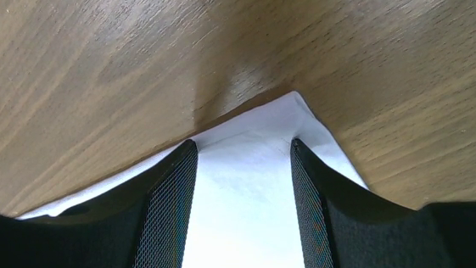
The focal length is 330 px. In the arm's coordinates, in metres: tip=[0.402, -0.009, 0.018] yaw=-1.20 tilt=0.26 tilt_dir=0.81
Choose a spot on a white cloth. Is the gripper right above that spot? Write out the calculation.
White cloth: pixel (242, 258)
Spot straight below the gripper: (243, 139)
Offset right in the image ≈ -0.004 m
Offset up in the image ≈ -0.111 m
Image right, in the arm's axes = (cos(yaw), sin(yaw)) = (cos(-1.20), sin(-1.20)) = (0.362, -0.932)
Image up, in the arm's axes = (-sin(yaw), cos(yaw)) = (0.932, 0.362)
Move = offset right × image right + offset up × image up = -0.004 × (0.362, -0.932) + (-0.111) × (0.932, 0.362) = (-0.105, -0.036) m
New position = tip + move = (0.402, -0.009) + (-0.105, -0.036) = (0.297, -0.045) m
Length of the move = √((-0.105)² + (-0.036)²) = 0.111 m
Lined up (within 0.02 m)? 0.111 ≥ 0.02, so no
